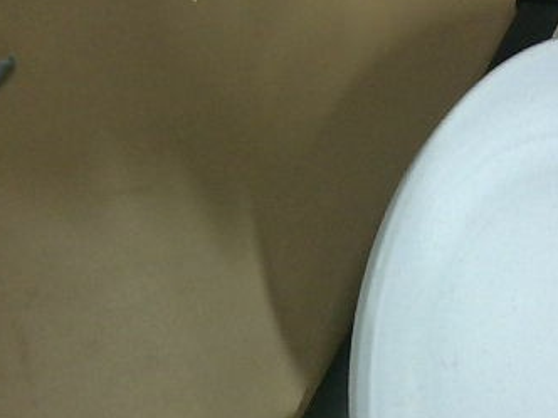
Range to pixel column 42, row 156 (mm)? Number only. 203
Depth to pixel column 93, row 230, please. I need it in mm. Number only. 211
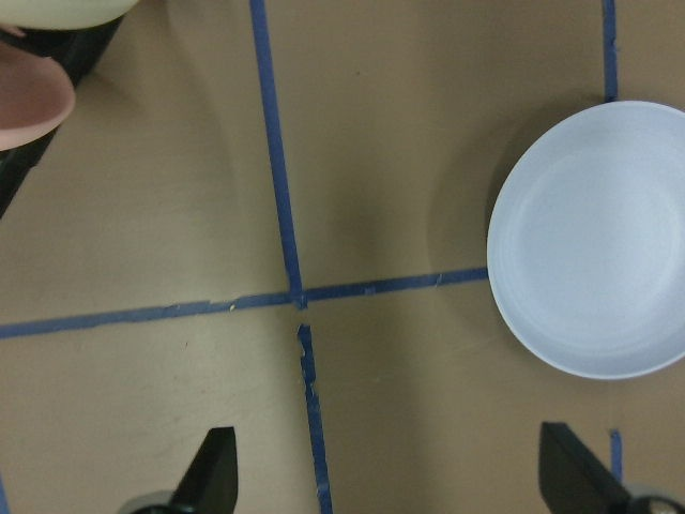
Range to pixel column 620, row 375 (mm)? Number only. 371
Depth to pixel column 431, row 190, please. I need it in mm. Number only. 359
